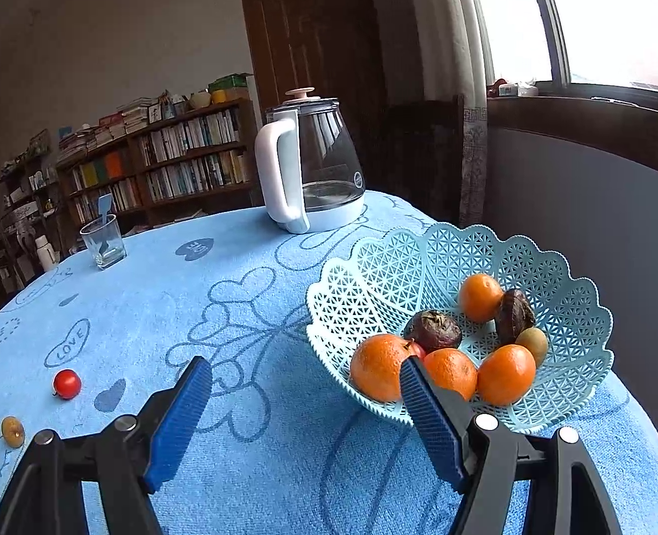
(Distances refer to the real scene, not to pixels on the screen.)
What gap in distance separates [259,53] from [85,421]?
2098mm

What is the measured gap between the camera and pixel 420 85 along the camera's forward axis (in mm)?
1130

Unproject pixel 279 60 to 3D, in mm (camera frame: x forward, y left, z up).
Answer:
(1635, 285, 1332)

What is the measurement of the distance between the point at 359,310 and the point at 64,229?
8.732ft

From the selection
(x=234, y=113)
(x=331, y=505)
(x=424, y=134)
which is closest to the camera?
(x=331, y=505)

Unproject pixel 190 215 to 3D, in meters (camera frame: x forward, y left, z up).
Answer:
(1.985, 0.962, 0.375)

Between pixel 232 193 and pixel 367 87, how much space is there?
1122mm

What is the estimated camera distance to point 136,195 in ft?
6.078

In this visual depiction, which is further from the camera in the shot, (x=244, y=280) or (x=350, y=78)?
(x=350, y=78)

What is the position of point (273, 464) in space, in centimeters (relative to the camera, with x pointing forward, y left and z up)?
(14.9, 3.0, -11.3)

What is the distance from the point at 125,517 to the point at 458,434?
0.081m

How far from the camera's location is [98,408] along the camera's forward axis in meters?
0.180

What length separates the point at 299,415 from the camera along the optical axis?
18.0 centimetres

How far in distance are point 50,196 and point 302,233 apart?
2.996 meters

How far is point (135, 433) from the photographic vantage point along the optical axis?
0.061 meters

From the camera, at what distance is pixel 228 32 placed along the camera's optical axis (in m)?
1.508

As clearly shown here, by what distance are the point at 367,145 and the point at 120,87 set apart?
1807 millimetres

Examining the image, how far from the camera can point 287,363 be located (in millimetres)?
223

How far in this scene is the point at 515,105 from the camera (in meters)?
0.771

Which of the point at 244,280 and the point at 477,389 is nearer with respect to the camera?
the point at 477,389

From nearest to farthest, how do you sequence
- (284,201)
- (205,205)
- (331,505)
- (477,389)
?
(331,505)
(477,389)
(284,201)
(205,205)

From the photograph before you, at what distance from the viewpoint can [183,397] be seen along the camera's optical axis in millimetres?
82

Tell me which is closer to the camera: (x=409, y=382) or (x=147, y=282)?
(x=409, y=382)
